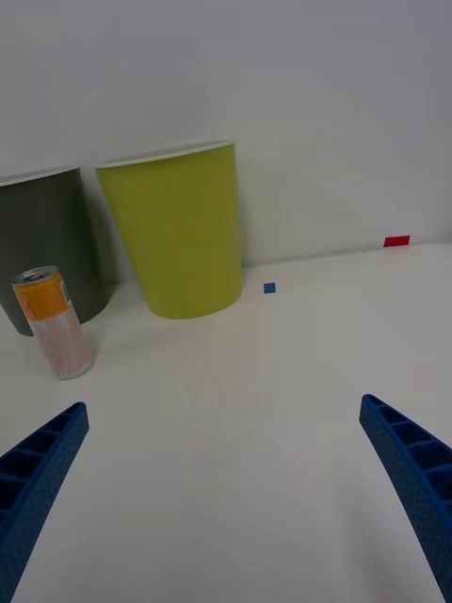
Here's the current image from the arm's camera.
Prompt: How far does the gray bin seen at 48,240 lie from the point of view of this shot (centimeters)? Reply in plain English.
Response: The depth of the gray bin seen at 48,240 is 51.3 centimeters.

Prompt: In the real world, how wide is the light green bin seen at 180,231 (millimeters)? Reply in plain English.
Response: Edge to edge, the light green bin seen at 180,231 spans 170 millimeters.

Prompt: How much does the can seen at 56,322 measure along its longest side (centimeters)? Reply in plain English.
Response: The length of the can seen at 56,322 is about 13.9 centimeters.

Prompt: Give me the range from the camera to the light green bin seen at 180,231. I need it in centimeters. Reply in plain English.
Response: In this image, the depth of the light green bin seen at 180,231 is roughly 48.1 centimeters.

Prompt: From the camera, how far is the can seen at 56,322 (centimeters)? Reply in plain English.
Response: The can seen at 56,322 sits 42.3 centimeters from the camera.

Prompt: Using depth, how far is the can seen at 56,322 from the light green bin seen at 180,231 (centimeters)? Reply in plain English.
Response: As the crow flies, the can seen at 56,322 to the light green bin seen at 180,231 is 18.7 centimeters.

